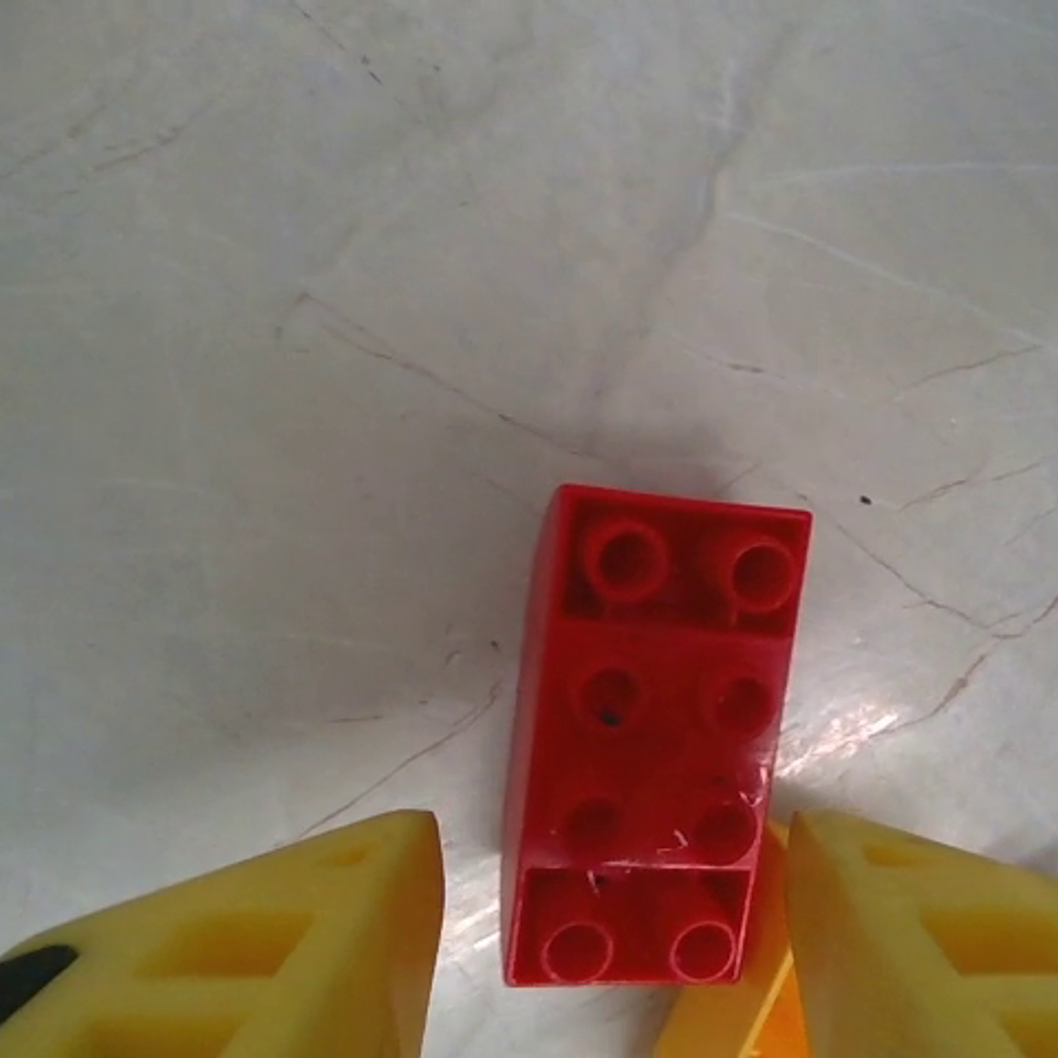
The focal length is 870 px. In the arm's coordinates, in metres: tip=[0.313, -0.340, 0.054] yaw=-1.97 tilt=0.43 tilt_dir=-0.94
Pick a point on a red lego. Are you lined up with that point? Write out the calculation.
Red lego: at (662, 596)
Spot straight below the gripper: (593, 815)
Error right in the picture: about 0.008 m
Error up in the picture: about 0.026 m
Picture right, in the arm's axes = (cos(yaw), sin(yaw)) = (cos(-1.97), sin(-1.97)) = (-0.389, -0.921)
Picture up, in the arm's axes = (-sin(yaw), cos(yaw)) = (0.921, -0.389)
Move = error right * picture right + error up * picture up = 0.008 * (-0.389, -0.921) + 0.026 * (0.921, -0.389) = (0.021, -0.017) m
Target = tip + move = (0.313, -0.340) + (0.021, -0.017) = (0.334, -0.357) m
Length of the move = sqrt(0.021^2 + (-0.017)^2) = 0.027 m
Lined up (within 0.02 m)? 0.027 >= 0.02, so no
